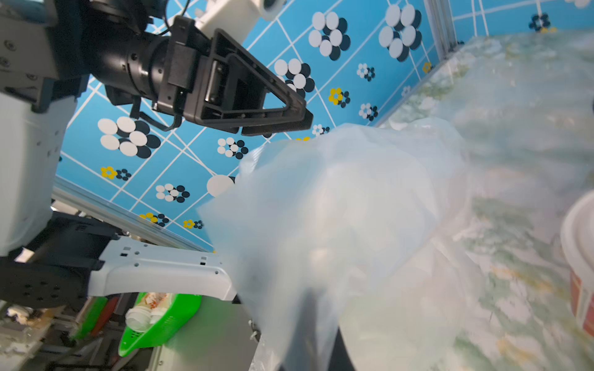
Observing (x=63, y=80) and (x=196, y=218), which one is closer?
(x=63, y=80)

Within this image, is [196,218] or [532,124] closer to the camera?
[532,124]

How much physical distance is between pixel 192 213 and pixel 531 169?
81.0cm

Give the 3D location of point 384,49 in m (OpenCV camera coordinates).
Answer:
(0.206, -0.340, 0.570)

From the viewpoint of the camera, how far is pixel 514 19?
46.7 centimetres

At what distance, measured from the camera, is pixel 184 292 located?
1.133 feet

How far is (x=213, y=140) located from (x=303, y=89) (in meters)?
0.283

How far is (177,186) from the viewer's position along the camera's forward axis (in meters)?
0.615

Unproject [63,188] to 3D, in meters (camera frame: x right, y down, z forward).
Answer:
(-0.630, 0.016, 0.533)

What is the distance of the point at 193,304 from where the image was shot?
0.624m

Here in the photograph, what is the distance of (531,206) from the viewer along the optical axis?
0.976ft

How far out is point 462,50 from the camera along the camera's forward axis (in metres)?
0.571

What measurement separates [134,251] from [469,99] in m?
0.701

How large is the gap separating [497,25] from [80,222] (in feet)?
3.003

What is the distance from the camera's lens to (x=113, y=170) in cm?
54.9

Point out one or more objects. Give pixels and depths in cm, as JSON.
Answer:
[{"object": "green basket", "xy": [161, 317], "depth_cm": 58.3}]

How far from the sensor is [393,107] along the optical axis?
2.129 ft

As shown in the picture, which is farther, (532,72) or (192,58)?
(532,72)
